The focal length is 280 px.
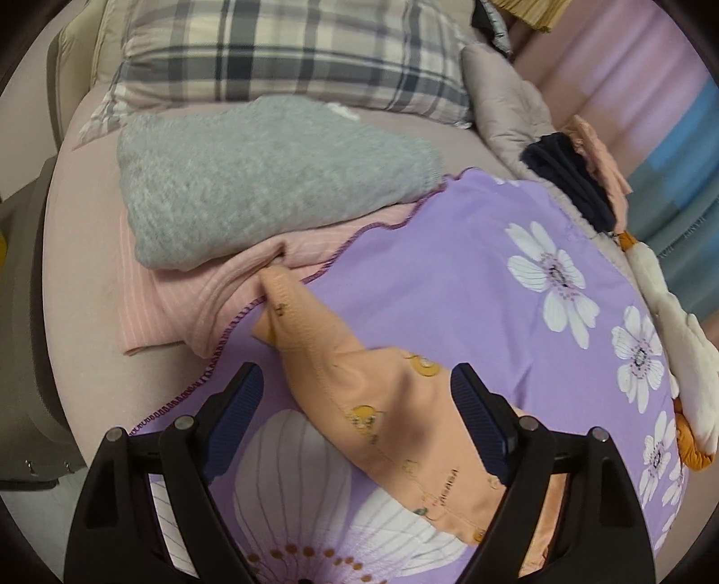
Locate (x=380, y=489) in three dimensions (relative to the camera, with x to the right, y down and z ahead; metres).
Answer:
(0.012, 0.113, 0.130)

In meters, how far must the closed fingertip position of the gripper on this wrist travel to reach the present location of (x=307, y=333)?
0.030

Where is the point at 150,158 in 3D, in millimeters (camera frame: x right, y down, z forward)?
(-109, -70, 99)

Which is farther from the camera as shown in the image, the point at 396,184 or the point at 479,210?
the point at 479,210

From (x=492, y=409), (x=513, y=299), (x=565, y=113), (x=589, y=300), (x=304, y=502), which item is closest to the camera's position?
(x=492, y=409)

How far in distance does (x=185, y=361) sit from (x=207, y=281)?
4.6 centimetres

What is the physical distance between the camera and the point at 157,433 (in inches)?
2.44

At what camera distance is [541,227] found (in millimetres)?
424

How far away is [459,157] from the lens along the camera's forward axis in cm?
42.4

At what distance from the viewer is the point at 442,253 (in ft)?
0.814

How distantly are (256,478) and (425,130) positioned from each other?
541 mm

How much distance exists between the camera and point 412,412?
0.497ft

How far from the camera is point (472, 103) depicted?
20.02 inches

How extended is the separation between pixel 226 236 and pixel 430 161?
17.0 cm

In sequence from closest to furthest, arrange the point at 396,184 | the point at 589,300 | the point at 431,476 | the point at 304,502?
the point at 304,502, the point at 431,476, the point at 396,184, the point at 589,300

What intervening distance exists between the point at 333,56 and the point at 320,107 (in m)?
0.128

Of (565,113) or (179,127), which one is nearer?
(179,127)

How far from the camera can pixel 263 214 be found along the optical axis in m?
0.125

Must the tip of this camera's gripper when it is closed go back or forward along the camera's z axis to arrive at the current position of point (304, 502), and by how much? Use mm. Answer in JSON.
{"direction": "back", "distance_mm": 19}

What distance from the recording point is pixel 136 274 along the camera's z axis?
0.391ft

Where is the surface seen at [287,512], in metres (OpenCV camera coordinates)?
(-0.038, 0.113, 0.106)

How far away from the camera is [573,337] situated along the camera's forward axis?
29.9cm

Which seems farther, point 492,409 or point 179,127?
point 179,127

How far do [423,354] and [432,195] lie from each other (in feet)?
0.462

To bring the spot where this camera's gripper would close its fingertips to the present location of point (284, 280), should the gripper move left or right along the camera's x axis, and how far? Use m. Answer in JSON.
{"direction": "left", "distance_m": 0.038}

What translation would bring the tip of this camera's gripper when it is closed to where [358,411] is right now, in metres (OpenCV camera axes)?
(-0.001, 0.028, 0.007)

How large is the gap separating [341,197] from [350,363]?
0.093 m
